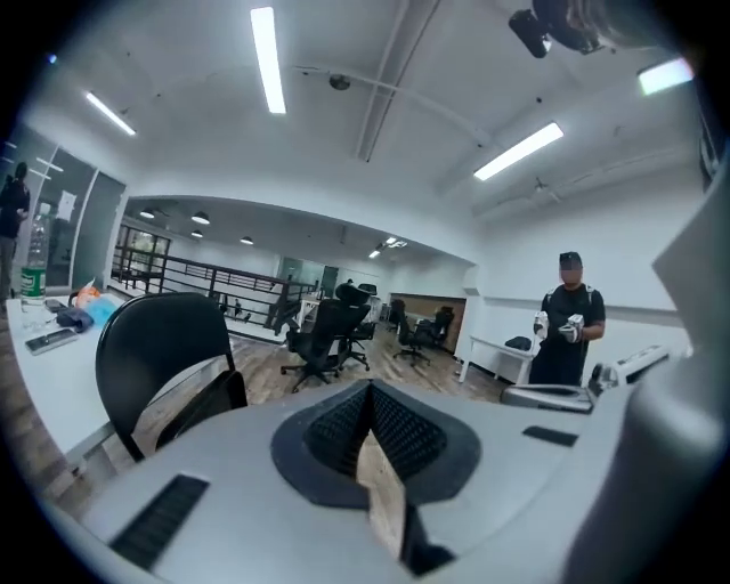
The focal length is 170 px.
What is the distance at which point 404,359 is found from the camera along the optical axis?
309.9 cm

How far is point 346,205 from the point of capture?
9.130 ft

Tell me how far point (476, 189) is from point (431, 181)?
0.901 metres

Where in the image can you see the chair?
(160,347)

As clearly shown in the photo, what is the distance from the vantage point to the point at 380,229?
2.904 m

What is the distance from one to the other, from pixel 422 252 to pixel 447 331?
2762mm

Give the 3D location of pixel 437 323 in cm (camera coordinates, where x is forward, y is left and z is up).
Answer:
(397.5, -170.9, -71.3)

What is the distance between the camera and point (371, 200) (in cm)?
285.6

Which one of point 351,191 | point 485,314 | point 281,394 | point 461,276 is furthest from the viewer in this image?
point 461,276

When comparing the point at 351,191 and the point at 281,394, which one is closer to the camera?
the point at 281,394

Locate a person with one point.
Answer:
[567, 331]

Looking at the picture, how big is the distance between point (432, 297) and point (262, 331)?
4461 millimetres

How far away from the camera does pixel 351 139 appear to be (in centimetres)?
237.1

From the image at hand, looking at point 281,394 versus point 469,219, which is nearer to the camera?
point 281,394

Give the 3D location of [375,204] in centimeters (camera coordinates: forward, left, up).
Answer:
(287.5, -16.2, 159.4)

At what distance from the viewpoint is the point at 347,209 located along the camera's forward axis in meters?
2.787

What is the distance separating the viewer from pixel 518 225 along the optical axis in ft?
8.455

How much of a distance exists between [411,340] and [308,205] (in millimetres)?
3012

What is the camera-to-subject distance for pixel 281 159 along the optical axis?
2.491 m
